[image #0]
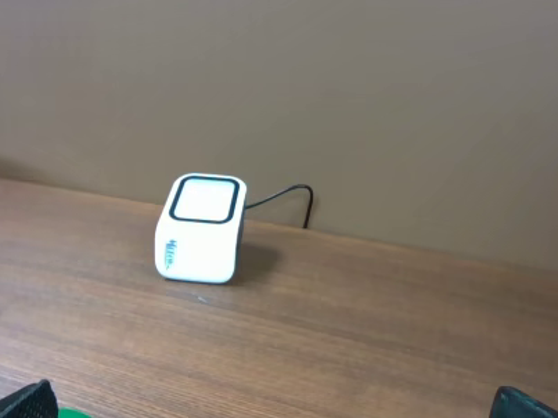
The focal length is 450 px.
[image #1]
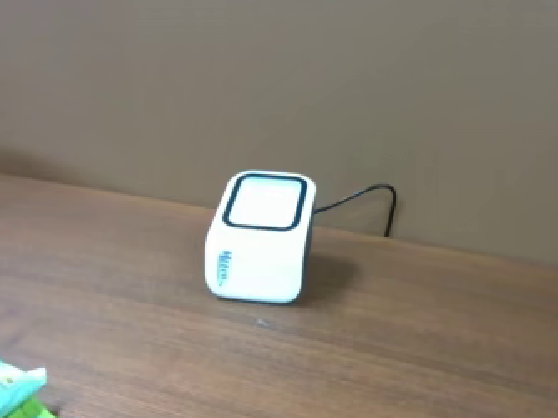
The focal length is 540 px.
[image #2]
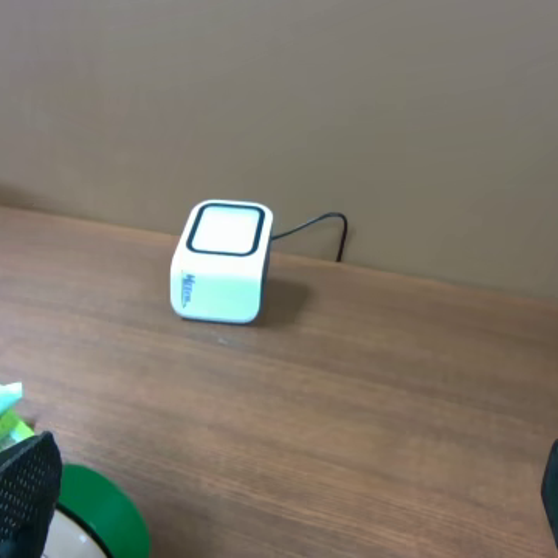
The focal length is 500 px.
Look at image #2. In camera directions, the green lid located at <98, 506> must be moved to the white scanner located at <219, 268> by 0.014 metres to the right, 0.113 metres up and 0.251 metres forward.
